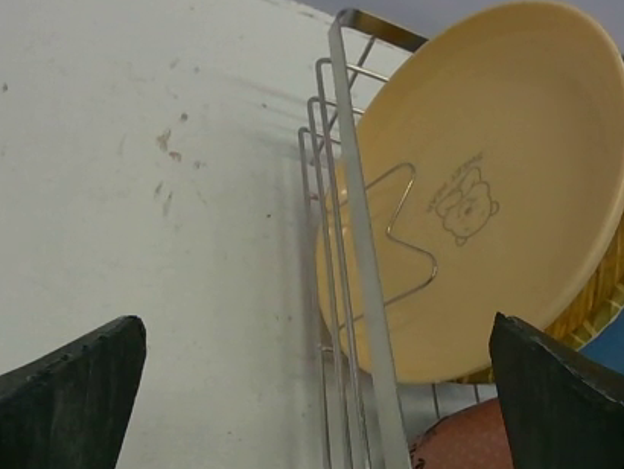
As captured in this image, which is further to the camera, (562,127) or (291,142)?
(291,142)

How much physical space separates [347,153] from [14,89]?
0.695 ft

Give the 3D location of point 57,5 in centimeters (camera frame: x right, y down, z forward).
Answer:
(-17.5, -15.7, 42.1)

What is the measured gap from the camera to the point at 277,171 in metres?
0.416

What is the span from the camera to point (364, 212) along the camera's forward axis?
0.841 ft

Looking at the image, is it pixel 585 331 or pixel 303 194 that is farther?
pixel 303 194

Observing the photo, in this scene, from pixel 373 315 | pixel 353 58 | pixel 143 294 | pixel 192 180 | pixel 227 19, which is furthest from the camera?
pixel 353 58

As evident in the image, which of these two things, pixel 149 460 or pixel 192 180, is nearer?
pixel 149 460

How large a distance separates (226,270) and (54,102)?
0.146 metres

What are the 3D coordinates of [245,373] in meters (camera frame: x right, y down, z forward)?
(-0.034, 0.073, 0.311)

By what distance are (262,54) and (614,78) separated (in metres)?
0.322

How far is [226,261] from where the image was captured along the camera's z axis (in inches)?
13.81

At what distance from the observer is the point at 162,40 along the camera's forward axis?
44.8 cm

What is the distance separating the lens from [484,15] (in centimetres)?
31.0

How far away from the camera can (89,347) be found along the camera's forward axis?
12.1 centimetres

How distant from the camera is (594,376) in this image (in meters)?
0.101

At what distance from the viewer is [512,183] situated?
0.280m

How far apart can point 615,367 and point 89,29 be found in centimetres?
38.9

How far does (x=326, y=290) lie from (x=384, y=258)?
0.050 m

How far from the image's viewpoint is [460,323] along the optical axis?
0.844ft

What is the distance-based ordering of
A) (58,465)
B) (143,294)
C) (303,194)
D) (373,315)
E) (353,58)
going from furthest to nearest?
1. (353,58)
2. (303,194)
3. (143,294)
4. (373,315)
5. (58,465)

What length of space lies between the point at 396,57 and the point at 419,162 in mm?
288

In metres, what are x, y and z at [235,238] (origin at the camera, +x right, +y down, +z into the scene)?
(-0.046, 0.003, 0.364)
